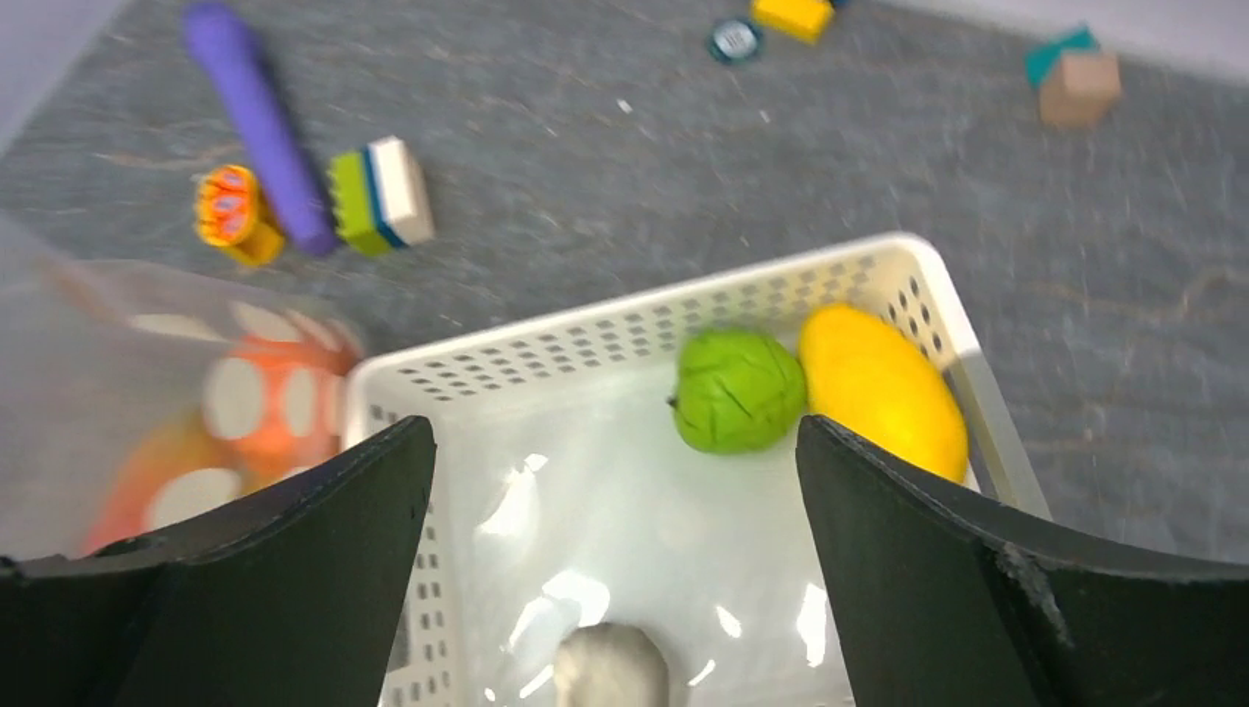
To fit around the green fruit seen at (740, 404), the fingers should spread 6.4 centimeters.
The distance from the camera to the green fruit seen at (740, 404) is 30.9 centimeters.
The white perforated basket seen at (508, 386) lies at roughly 37.2 centimeters from the camera.
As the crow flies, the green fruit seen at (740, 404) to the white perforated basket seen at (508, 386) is 13.9 centimeters.
